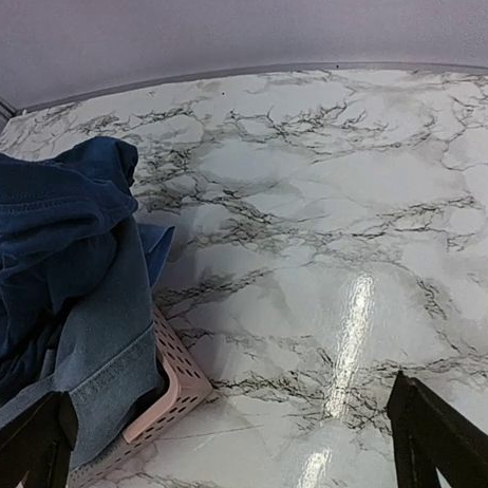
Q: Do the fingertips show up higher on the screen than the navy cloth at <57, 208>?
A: No.
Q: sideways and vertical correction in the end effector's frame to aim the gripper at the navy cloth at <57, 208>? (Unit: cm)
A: Aligning the claw with the navy cloth at <57, 208> in gripper coordinates takes 7.4 centimetres to the left and 3.1 centimetres up.
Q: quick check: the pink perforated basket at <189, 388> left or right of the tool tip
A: Left, no doubt.
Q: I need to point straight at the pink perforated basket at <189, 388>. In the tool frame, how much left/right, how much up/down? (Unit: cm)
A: Move the gripper 2.5 centimetres to the left and 13.1 centimetres down.
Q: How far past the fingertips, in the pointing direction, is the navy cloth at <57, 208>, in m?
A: 0.080 metres in the pointing direction.
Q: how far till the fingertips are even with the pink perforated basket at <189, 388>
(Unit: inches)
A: About 4.7 inches.
